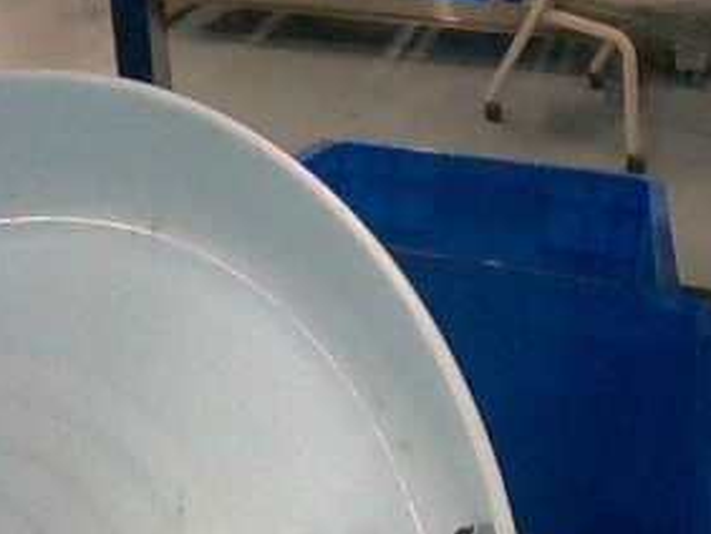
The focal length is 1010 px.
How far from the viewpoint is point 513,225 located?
3.244 feet

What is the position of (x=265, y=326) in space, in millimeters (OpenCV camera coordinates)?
(-11, 7, 124)

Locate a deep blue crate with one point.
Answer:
[558, 343]

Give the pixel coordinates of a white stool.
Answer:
(621,13)

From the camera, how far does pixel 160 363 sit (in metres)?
0.130

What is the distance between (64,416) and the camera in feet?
0.441

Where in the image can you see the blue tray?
(583, 442)

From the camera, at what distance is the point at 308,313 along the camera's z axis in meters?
0.120

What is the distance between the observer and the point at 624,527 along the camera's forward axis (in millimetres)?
548

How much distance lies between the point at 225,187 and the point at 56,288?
3.2 cm

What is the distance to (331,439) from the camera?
0.379 feet

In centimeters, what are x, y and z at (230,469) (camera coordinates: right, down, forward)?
(-1.5, 2.5, 12.1)

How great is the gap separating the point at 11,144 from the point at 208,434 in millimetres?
49

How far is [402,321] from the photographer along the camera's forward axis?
0.098 meters

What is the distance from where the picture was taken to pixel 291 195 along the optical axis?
0.374ft

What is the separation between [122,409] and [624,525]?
0.470 m
